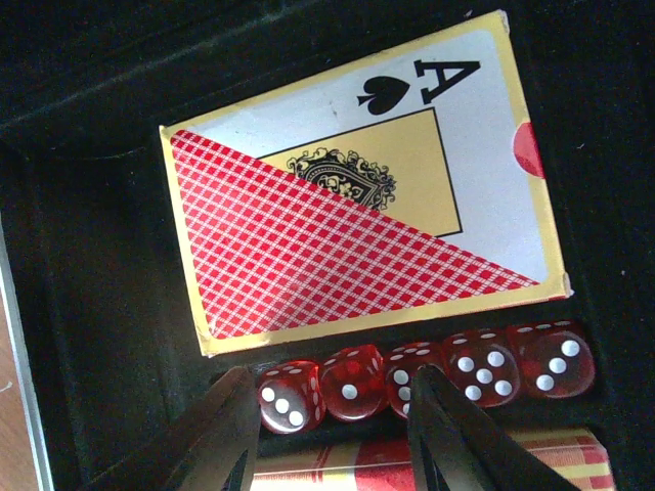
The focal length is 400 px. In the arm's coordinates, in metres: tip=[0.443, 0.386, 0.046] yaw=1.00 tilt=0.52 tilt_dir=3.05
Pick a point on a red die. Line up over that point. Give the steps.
Red die: at (556, 360)
Going straight down, the gripper lands at: (341, 375)
Gap right in the picture ≈ 0.050 m
Gap up in the picture ≈ 0.008 m
Picture right, in the arm's axes = (cos(yaw), sin(yaw)) = (cos(1.00), sin(1.00)) = (0.540, 0.841)
Picture up, in the arm's axes = (-sin(yaw), cos(yaw)) = (-0.841, 0.540)
Move = gap right · picture right + gap up · picture up = 0.050 · (0.540, 0.841) + 0.008 · (-0.841, 0.540) = (0.020, 0.046) m
New position = tip + move = (0.443, 0.386) + (0.020, 0.046) = (0.463, 0.432) m
Length of the move = √(0.020² + 0.046²) = 0.050 m
Lined up before moving (within 0.02 m)? 0.050 ≥ 0.02, so no
